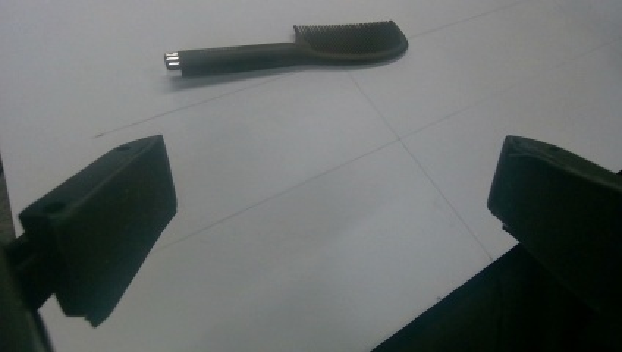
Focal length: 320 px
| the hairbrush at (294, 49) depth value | 26.2 cm |
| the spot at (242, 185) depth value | 21.3 cm |
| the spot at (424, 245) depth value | 21.2 cm |
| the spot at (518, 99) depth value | 29.2 cm |
